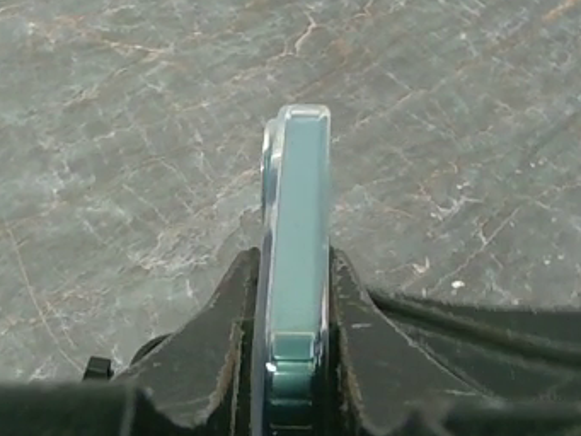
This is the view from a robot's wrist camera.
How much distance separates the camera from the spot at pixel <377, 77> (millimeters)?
501 mm

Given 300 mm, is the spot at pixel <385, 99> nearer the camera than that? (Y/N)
N

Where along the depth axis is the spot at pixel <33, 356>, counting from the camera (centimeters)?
37.0 cm

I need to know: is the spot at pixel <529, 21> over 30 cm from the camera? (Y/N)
Y

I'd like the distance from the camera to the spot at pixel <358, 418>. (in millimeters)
66 mm

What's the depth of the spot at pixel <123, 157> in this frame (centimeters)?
44.4 cm

